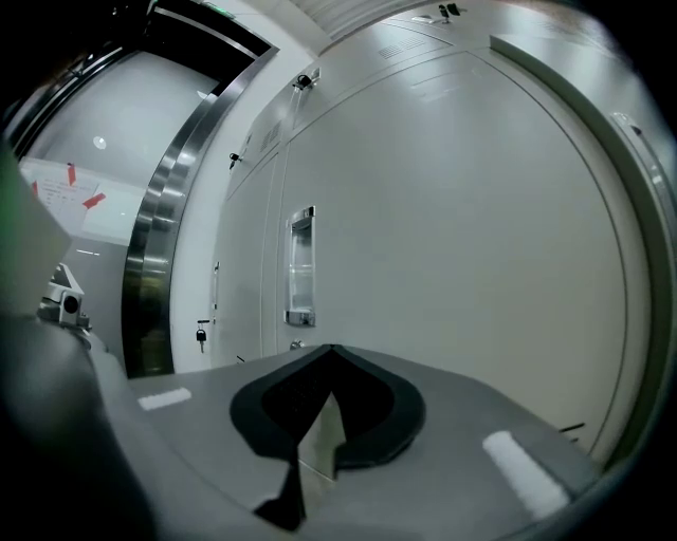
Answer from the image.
Which is nearest the camera out of pixel x=365, y=290 and the handle located at x=300, y=266? Answer: Pixel x=365, y=290
How far is pixel x=359, y=159 from me, looking through this camera? Answer: 120 mm
How far off is pixel x=318, y=136 from whoever took this picture? Answer: 161 mm
From where this photo was taken, how far away is pixel x=402, y=201? Answer: 95 mm
